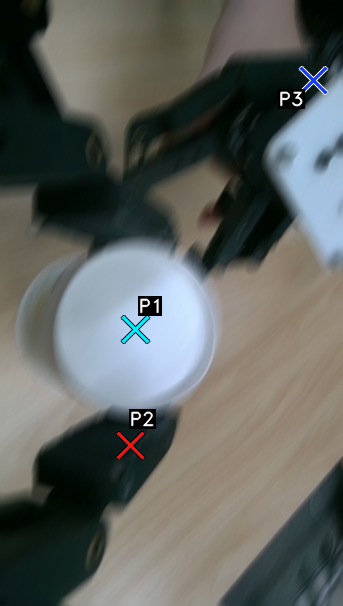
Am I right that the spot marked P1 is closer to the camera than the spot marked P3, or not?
yes
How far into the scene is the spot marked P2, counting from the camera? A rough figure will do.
8 cm
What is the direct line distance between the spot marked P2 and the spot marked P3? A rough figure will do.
16 cm
